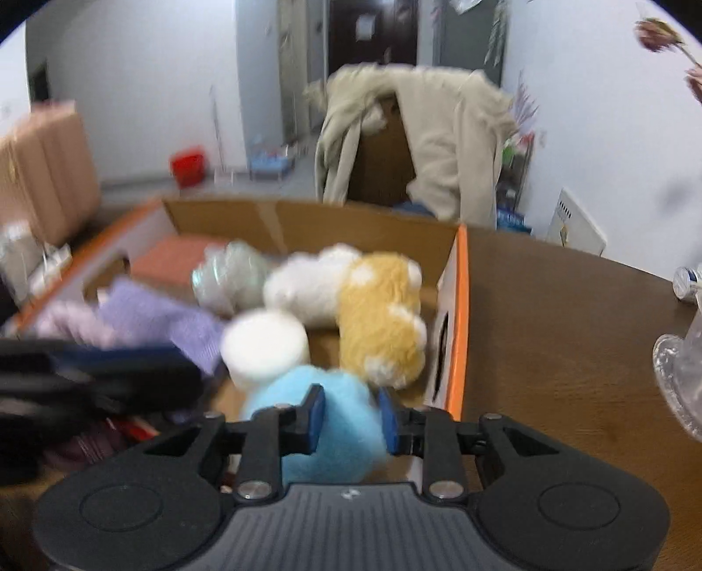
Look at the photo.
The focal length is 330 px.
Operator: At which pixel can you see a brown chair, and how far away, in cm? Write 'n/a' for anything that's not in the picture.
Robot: (x=377, y=167), 83.9 centimetres
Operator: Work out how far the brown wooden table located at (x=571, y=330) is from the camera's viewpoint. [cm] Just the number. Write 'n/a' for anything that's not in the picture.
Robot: 26.7
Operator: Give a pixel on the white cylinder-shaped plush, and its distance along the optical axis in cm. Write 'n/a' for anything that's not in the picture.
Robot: (x=263, y=347), 20.7 centimetres
